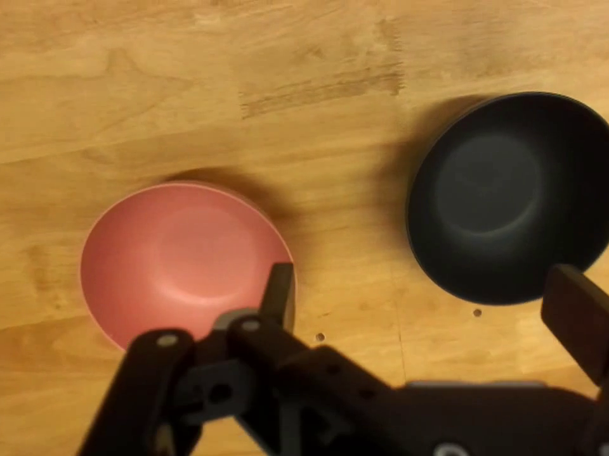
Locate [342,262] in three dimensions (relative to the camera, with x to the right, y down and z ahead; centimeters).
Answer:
(3.6, 3.3, 44.1)

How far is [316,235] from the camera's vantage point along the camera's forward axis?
431 mm

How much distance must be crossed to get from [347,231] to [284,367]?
1.114 feet

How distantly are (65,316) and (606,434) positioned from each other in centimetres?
48.7

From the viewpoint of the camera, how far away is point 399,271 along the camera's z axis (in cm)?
44.4

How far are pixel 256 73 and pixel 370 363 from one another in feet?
1.001

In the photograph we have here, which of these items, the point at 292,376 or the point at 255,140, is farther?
the point at 255,140

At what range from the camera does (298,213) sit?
0.423 meters

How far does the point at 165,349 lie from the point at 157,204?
1.027ft

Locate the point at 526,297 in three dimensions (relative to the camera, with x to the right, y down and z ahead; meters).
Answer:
(0.194, 0.061, 0.396)

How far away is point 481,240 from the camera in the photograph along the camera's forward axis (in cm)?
42.5

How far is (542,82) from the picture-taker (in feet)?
1.245

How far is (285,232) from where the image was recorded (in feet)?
1.411

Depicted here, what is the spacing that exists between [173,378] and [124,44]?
1.139ft

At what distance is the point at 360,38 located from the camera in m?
0.370

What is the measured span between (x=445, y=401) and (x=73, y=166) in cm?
40.2

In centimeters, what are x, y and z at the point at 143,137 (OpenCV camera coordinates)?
(-13.5, -7.7, 40.0)

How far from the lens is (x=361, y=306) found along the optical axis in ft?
1.502

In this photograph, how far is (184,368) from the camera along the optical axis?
4.05 inches

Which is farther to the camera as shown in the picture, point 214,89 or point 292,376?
point 214,89
